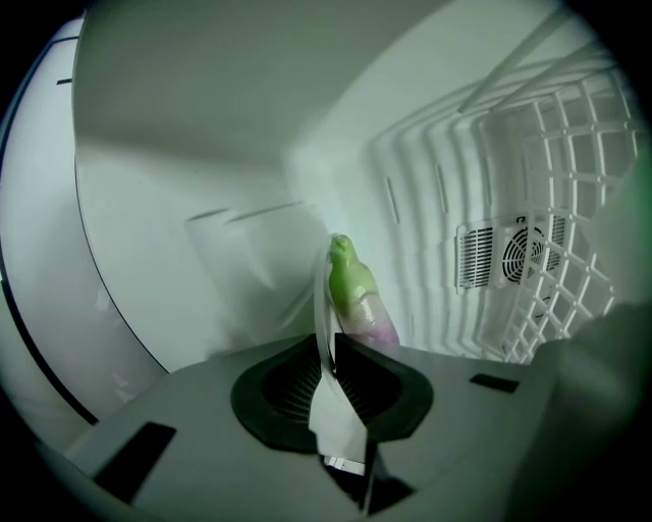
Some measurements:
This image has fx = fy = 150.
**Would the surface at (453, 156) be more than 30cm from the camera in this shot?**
no

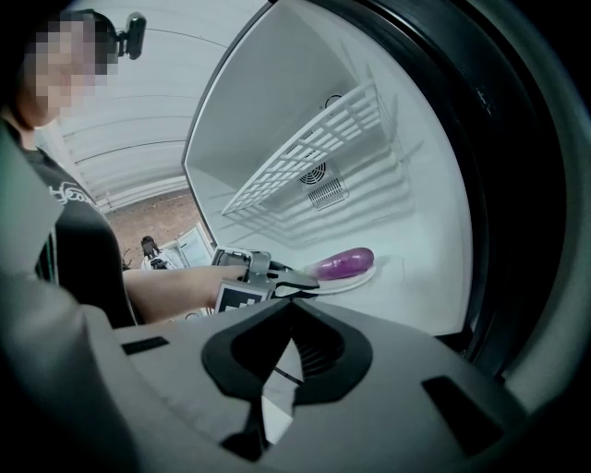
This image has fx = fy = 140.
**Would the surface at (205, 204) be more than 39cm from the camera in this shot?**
no

